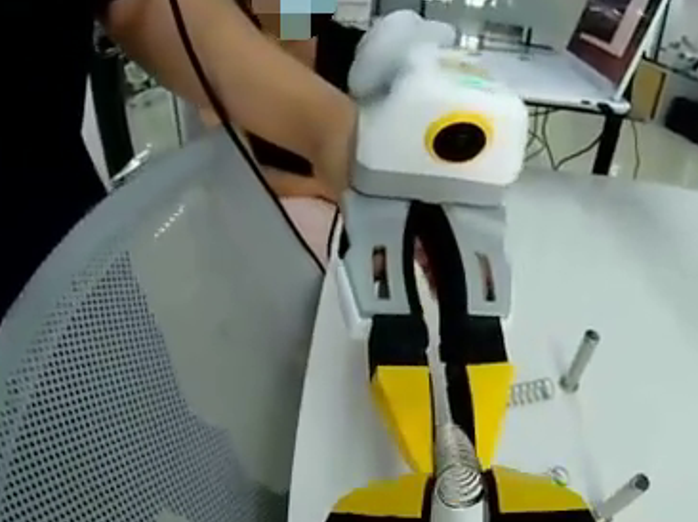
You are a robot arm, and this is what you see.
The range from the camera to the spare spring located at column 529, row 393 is 266 mm.
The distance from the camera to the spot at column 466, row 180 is 172 mm.
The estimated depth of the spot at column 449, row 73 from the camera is 148 mm.
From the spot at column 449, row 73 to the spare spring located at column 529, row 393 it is 231 mm.
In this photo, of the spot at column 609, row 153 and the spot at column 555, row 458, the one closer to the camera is the spot at column 555, row 458.
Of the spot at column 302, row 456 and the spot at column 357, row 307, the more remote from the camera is the spot at column 302, row 456.
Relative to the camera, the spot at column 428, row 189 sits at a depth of 180 mm.
